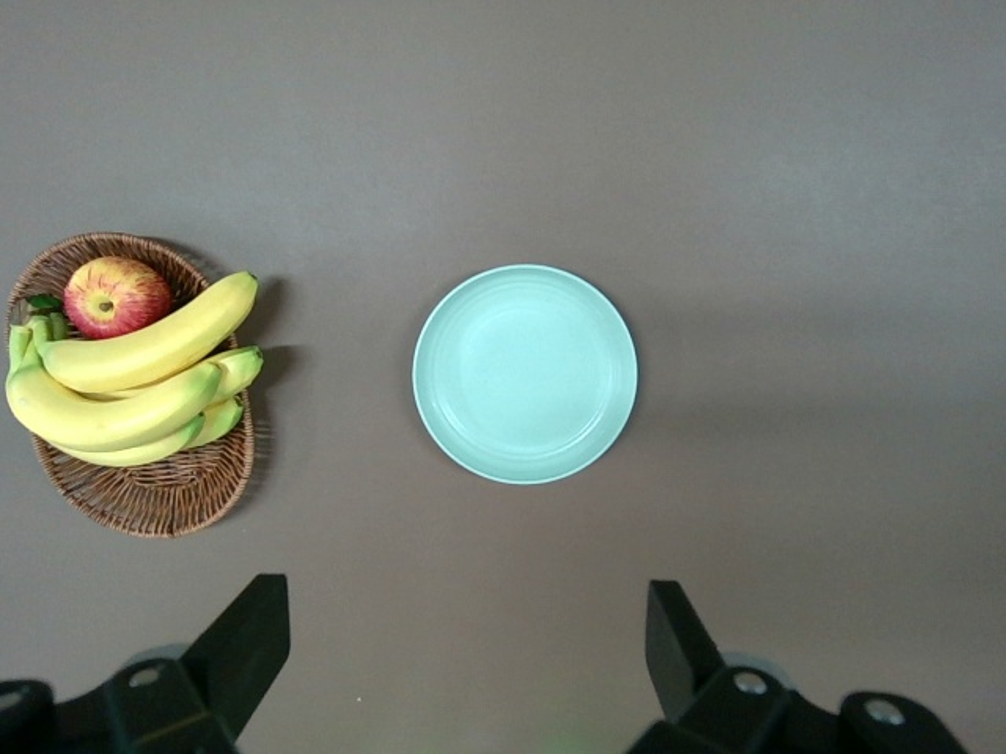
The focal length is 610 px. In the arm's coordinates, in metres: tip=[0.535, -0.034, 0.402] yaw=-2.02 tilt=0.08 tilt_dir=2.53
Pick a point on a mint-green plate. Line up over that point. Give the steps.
Mint-green plate: at (525, 354)
Where the gripper would land: (502, 376)
Error right in the image ≈ 0.022 m
Error up in the image ≈ 0.019 m
Image right, in the arm's axes = (cos(yaw), sin(yaw)) = (cos(-2.02), sin(-2.02)) = (-0.434, -0.901)
Image up, in the arm's axes = (-sin(yaw), cos(yaw)) = (0.901, -0.434)
Move = error right × image right + error up × image up = 0.022 × (-0.434, -0.901) + 0.019 × (0.901, -0.434) = (0.008, -0.028) m
Target = tip + move = (0.535, -0.034) + (0.008, -0.028) = (0.543, -0.062) m
Length of the move = √(0.008² + (-0.028)²) = 0.029 m
Already lined up (within 0.02 m)? 0.029 ≥ 0.02, so no
